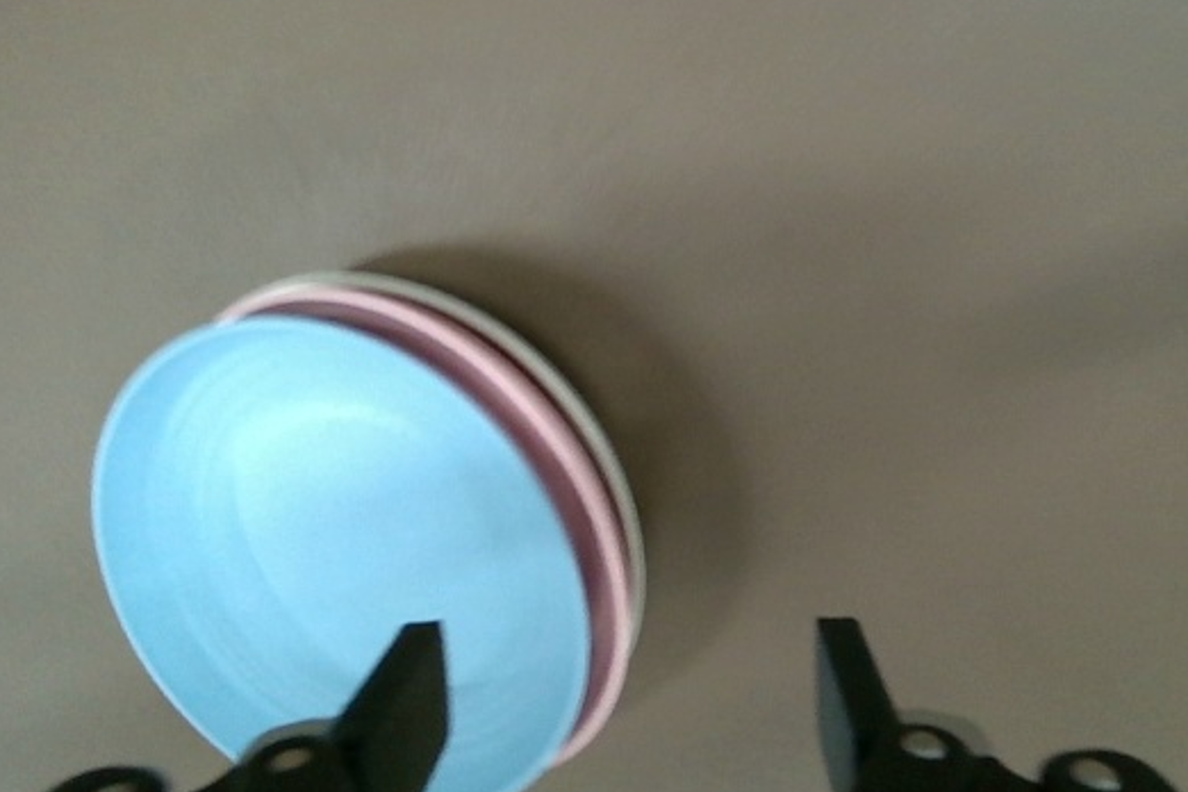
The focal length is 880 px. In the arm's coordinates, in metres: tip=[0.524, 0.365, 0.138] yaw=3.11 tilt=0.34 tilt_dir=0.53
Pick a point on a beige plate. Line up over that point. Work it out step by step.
Beige plate: pixel (597, 431)
Going straight down, the gripper lands at: (777, 387)
Gap right in the picture ≈ -0.059 m
Gap up in the picture ≈ -0.015 m
Picture right, in the arm's axes = (cos(yaw), sin(yaw)) = (cos(3.11), sin(3.11)) = (-1.000, 0.032)
Picture up, in the arm's axes = (-sin(yaw), cos(yaw)) = (-0.032, -1.000)
Move = gap right × picture right + gap up × picture up = -0.059 × (-1.000, 0.032) + (-0.015) × (-0.032, -1.000) = (0.059, 0.013) m
Goal = tip + move = (0.524, 0.365) + (0.059, 0.013) = (0.583, 0.378) m
Distance to move = √(0.059² + 0.013²) = 0.060 m
Lined up already (within 0.02 m)? 0.060 ≥ 0.02, so no
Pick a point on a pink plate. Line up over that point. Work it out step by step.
Pink plate: pixel (570, 479)
Going straight down, the gripper lands at: (777, 387)
Gap right in the picture ≈ -0.057 m
Gap up in the picture ≈ -0.019 m
Picture right, in the arm's axes = (cos(yaw), sin(yaw)) = (cos(3.11), sin(3.11)) = (-1.000, 0.032)
Picture up, in the arm's axes = (-sin(yaw), cos(yaw)) = (-0.032, -1.000)
Move = gap right × picture right + gap up × picture up = -0.057 × (-1.000, 0.032) + (-0.019) × (-0.032, -1.000) = (0.058, 0.017) m
Goal = tip + move = (0.524, 0.365) + (0.058, 0.017) = (0.582, 0.382) m
Distance to move = √(0.058² + 0.017²) = 0.060 m
Lined up already (within 0.02 m)? 0.060 ≥ 0.02, so no
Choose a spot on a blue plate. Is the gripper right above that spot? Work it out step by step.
Blue plate: pixel (331, 561)
Going straight down, the gripper lands at: (777, 387)
Gap right in the picture ≈ -0.160 m
Gap up in the picture ≈ -0.070 m
Picture right, in the arm's axes = (cos(yaw), sin(yaw)) = (cos(3.11), sin(3.11)) = (-1.000, 0.032)
Picture up, in the arm's axes = (-sin(yaw), cos(yaw)) = (-0.032, -1.000)
Move = gap right × picture right + gap up × picture up = -0.160 × (-1.000, 0.032) + (-0.070) × (-0.032, -1.000) = (0.162, 0.065) m
Goal = tip + move = (0.524, 0.365) + (0.162, 0.065) = (0.686, 0.430) m
Distance to move = √(0.162² + 0.065²) = 0.175 m
Lined up (within 0.02 m)? 0.175 ≥ 0.02, so no
